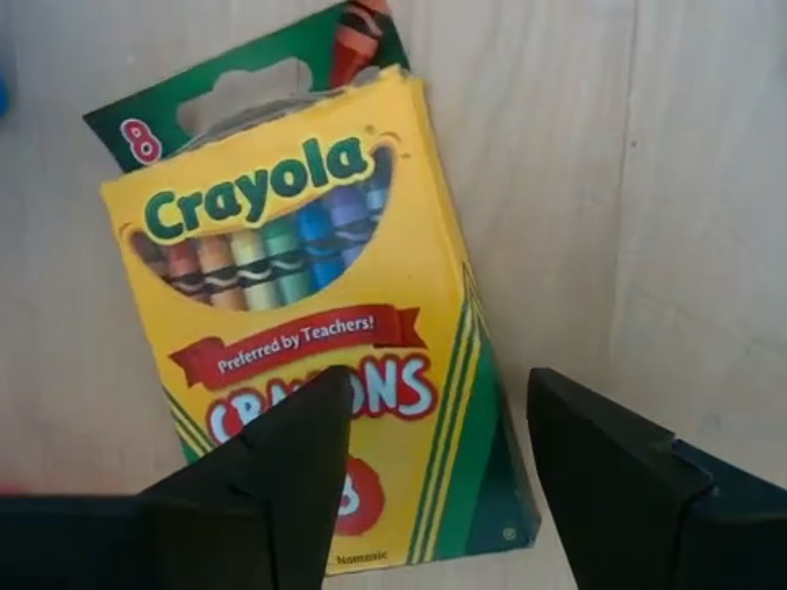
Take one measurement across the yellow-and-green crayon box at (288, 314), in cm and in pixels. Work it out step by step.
Real size ~ 7.1 cm
Opposite edges: (152, 351), (471, 266)
Apparent size = sqrt((471 - 152)**2 + (351 - 266)**2) = 330 px
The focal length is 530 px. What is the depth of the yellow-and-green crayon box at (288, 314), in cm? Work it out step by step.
Depth = focal length * real size / apparent size = 530 * 7.1 / 330 = 11.4 cm
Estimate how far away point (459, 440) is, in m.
0.10
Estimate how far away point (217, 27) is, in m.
0.11
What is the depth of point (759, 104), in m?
0.09
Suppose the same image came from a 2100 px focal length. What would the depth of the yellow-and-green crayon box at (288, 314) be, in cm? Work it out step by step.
Depth = focal length * real size / apparent size = 2100 * 7.1 / 330 = 45.2 cm
